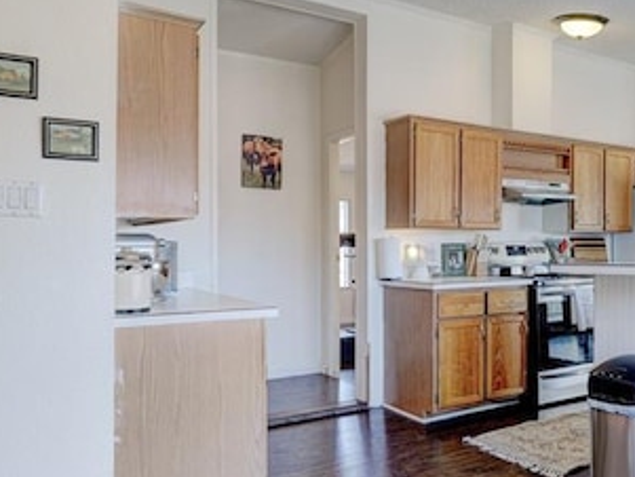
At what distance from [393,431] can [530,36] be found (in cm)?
333

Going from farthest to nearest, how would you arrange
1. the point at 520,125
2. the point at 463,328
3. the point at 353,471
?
the point at 520,125 → the point at 463,328 → the point at 353,471

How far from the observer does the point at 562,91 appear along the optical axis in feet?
18.6

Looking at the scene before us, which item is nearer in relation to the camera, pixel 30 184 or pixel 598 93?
pixel 30 184

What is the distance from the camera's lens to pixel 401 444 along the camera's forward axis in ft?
12.4

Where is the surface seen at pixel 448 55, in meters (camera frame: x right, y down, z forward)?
(1.04, -1.43, 5.04)

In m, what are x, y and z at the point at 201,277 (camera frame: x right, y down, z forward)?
(-0.68, 0.24, 4.02)

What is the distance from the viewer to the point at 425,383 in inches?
165

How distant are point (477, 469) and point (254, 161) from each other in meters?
3.28

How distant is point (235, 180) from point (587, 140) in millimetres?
3142

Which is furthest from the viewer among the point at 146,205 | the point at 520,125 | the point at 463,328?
the point at 520,125

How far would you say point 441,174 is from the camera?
4593 millimetres

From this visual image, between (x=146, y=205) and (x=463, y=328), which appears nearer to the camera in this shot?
(x=146, y=205)

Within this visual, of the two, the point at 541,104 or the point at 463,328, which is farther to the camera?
the point at 541,104

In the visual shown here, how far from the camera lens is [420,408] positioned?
4237 mm

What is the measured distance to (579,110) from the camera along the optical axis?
5781mm

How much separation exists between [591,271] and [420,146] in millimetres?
2029

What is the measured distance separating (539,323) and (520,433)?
0.95m

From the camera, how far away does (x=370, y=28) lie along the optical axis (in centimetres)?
470

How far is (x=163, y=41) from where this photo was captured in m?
2.79

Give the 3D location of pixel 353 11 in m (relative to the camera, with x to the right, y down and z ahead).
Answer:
(0.27, -1.60, 4.61)

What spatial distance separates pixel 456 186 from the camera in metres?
4.66

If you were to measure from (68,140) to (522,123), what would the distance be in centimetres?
380
